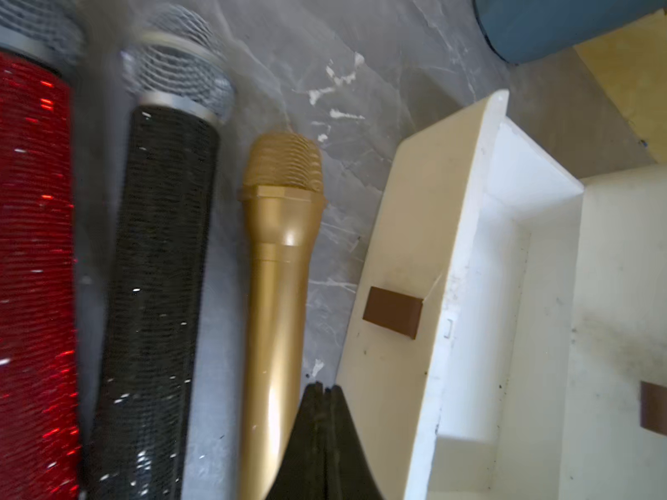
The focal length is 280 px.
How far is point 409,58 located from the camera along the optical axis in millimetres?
234

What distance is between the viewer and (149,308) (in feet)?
0.375

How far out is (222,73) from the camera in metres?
0.121

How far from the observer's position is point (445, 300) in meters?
0.143

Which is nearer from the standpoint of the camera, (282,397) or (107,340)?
(107,340)

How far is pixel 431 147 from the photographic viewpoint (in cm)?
19.0

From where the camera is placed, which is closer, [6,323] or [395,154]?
[6,323]

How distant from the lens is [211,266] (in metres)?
0.162

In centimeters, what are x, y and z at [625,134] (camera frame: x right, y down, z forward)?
(43.2, -16.1, 43.5)

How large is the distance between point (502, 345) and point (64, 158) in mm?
323

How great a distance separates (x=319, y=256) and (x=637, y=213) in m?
0.196

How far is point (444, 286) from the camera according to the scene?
144mm

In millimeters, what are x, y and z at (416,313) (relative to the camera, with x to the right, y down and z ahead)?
(43, 31, 152)

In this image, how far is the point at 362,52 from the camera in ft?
0.696

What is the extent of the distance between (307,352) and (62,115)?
172 millimetres

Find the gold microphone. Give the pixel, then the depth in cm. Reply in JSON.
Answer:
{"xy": [279, 277], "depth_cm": 14.7}

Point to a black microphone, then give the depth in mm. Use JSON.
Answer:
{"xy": [162, 281], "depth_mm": 116}

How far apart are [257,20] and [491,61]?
0.238 metres

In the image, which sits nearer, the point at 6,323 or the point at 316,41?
the point at 6,323
